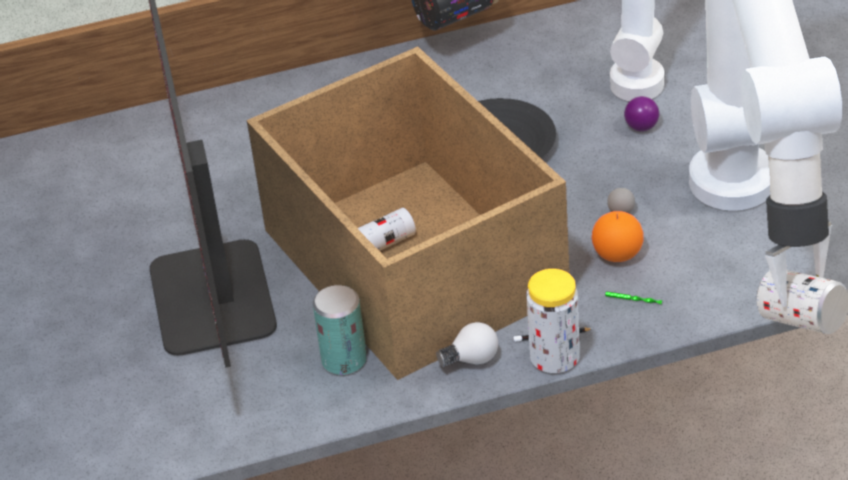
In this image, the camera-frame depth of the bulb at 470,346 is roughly 2.87 m.
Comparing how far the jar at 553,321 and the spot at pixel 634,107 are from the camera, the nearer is the jar at 553,321.
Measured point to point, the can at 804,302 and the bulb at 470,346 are 0.47 m apart.
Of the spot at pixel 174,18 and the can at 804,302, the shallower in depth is the can at 804,302.
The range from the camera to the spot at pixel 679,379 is 4.10 m.
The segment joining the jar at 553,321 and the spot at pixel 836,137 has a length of 0.69 m.
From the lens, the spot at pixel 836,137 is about 3.22 m away.
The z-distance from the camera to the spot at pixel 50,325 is 3.04 m.
